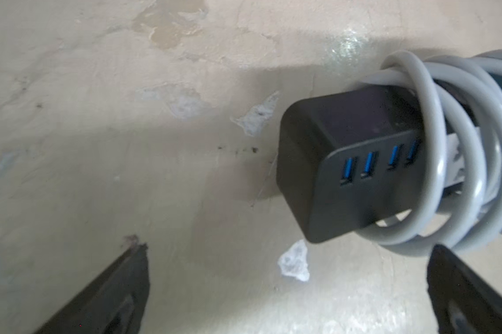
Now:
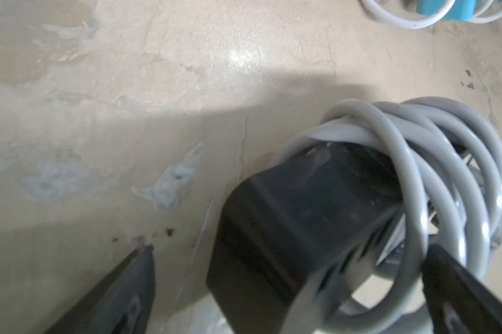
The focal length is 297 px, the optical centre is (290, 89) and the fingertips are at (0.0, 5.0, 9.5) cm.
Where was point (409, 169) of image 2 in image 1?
[430, 99]
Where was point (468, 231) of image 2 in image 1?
out of view
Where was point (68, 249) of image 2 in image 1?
[193, 148]
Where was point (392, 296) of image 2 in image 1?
[413, 209]
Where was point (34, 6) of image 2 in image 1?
[172, 1]
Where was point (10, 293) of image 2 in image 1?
[166, 167]
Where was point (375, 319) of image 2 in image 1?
[400, 228]
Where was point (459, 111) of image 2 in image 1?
out of view
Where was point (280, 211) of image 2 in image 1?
[313, 120]
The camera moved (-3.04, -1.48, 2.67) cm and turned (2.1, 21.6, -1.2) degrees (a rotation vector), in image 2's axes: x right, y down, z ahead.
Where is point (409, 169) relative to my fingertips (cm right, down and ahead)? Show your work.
Match in image 1: (430, 99)
Lens distortion: small
With the camera's turn undone = (430, 99) rotated by (-2.1, -21.6, 1.2) degrees = (309, 110)
Shift in x = 309 - 409 = -100 px
Pixels from centre = 309 - 290 = 19 px
Depth = (focal length × move right - pixels from centre × move ahead) / shift = (297 × (-3.04) - 19 × 2.67) / (-100) = (-902.88 - 50.73) / (-100) = -953.61 / (-100) = 9.5 cm
Right of the camera ≈ 3.8 cm
Down from the camera ≈ 2.4 cm
Offset = (right, down, depth) - fingertips = (3.8, 2.4, 9.5) - (0.0, 5.0, 9.5) = (3.8, -2.6, 0.0) cm
Is that point where the fingertips would close? no
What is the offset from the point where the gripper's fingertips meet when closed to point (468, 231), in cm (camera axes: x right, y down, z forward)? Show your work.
Match in image 1: out of view, so can't triangulate
Depth ≈ 10.5 cm
Right of the camera ≈ 6.3 cm
Down from the camera ≈ 4.7 cm
Offset = (right, down, depth) - fingertips = (6.3, 4.7, 10.5) - (0.0, 5.0, 9.5) = (6.3, -0.3, 1.0) cm
Is that point where the fingertips would close? no
